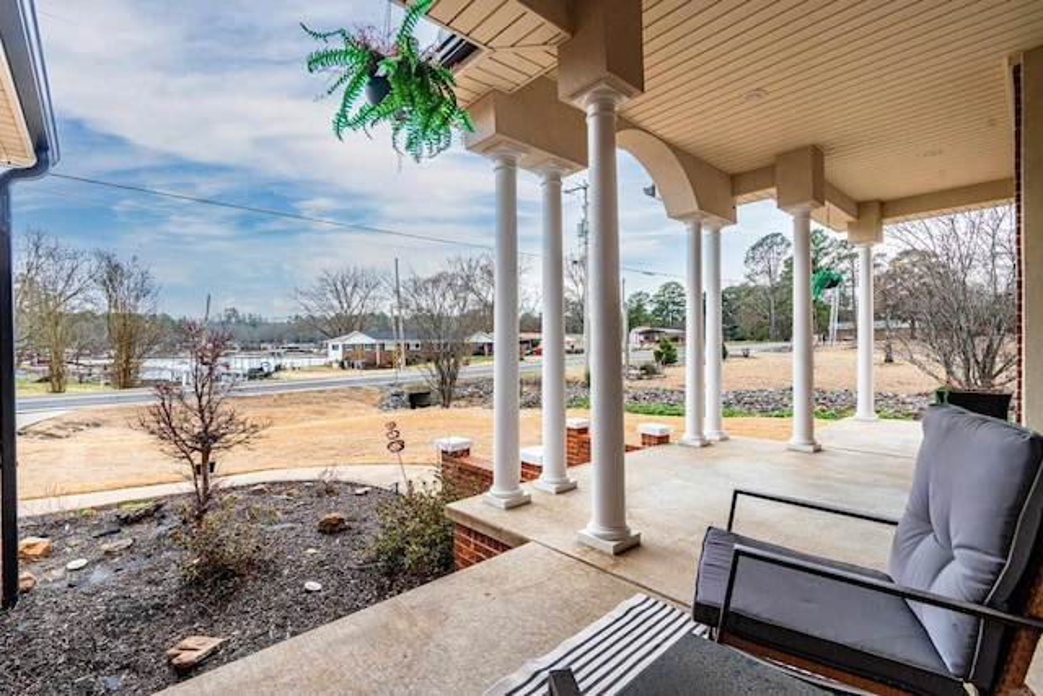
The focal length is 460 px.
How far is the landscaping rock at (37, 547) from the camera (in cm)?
360.4
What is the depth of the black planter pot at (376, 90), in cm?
230.3
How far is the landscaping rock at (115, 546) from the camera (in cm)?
377.5
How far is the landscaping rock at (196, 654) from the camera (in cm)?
255.5
